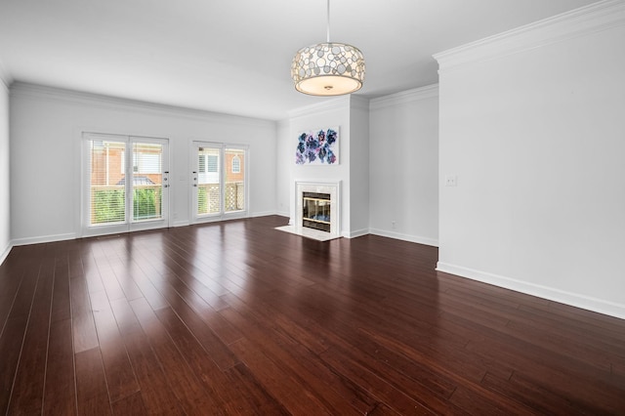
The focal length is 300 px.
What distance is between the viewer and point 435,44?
348 cm

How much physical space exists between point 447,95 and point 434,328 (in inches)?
109

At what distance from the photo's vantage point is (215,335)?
2.34 metres

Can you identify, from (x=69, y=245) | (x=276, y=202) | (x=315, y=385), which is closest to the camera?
(x=315, y=385)

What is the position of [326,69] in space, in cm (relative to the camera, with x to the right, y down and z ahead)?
(10, -93, 204)

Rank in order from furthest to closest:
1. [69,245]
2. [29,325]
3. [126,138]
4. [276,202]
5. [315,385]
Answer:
[276,202]
[126,138]
[69,245]
[29,325]
[315,385]

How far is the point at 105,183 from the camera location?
599 cm

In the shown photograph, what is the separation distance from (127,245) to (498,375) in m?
5.47

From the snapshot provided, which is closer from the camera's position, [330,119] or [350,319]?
[350,319]

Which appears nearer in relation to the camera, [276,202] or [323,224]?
[323,224]

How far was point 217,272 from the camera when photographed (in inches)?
149

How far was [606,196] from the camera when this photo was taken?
9.00 ft

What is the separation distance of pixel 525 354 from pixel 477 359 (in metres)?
0.38

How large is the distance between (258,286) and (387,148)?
151 inches

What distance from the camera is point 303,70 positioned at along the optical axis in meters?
2.11

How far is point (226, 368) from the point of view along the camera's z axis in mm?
1943

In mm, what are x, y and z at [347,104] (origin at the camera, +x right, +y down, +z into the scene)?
(658, -1956, 5738)

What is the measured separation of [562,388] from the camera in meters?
1.79

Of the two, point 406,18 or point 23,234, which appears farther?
point 23,234

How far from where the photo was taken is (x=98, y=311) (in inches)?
108

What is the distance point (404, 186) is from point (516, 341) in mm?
3659

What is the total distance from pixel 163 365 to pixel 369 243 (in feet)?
13.1

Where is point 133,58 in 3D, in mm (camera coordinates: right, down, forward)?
(-2320, -1941, 3912)
